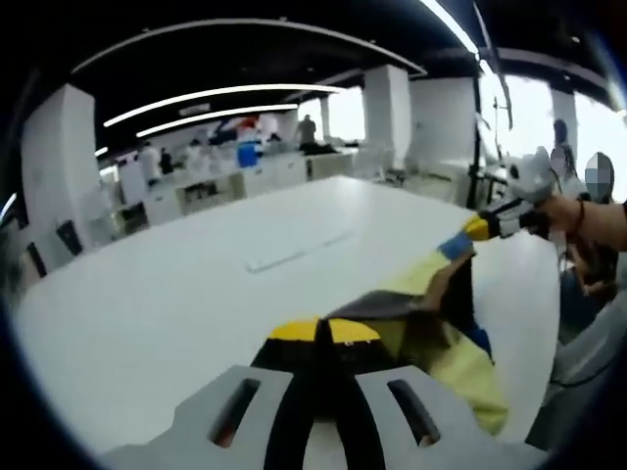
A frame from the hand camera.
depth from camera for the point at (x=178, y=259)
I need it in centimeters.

Approximately 48.7 cm.

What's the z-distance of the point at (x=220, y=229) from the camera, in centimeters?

Approximately 65.8 cm.

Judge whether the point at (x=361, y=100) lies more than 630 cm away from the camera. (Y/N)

N.

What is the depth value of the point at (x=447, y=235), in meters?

Approximately 0.508 m.

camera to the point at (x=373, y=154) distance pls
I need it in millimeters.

Approximately 2555 mm.

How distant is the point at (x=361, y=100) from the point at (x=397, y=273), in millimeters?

Approximately 5313 mm.

